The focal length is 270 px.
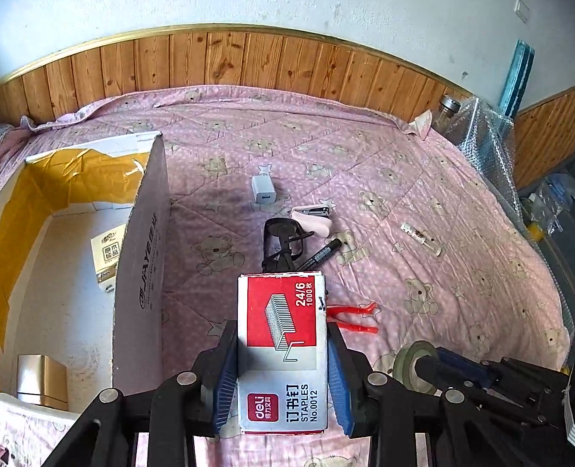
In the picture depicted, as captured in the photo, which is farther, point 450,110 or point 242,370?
point 450,110

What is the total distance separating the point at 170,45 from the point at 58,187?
440 millimetres

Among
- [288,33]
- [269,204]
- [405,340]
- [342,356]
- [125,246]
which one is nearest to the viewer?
[342,356]

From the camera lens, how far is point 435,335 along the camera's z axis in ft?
0.955

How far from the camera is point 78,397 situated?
166mm

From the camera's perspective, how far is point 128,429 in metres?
0.054

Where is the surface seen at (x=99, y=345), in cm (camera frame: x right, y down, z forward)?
(-20.0, 11.4, 21.1)

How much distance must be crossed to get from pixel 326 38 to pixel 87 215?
66.2 centimetres

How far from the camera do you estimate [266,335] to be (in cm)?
10.2

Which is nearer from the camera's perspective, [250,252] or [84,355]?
[84,355]

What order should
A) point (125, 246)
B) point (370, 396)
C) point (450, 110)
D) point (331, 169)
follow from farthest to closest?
point (450, 110)
point (331, 169)
point (125, 246)
point (370, 396)

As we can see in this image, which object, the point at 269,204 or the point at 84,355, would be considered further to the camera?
the point at 269,204

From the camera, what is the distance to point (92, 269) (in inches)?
10.56

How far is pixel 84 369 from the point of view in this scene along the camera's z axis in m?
0.188

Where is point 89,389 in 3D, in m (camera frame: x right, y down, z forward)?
(-0.201, 0.152, 0.177)

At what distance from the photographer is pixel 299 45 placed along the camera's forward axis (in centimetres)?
55.2

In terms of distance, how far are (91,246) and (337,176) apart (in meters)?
0.422

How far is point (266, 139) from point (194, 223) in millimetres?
274

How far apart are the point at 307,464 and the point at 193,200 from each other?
0.367 metres

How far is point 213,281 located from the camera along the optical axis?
29.5 cm

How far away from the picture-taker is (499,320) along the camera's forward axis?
32.3 centimetres

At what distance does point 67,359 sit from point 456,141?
1128 mm

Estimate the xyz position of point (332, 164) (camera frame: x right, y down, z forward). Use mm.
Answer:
(89, -138, 509)
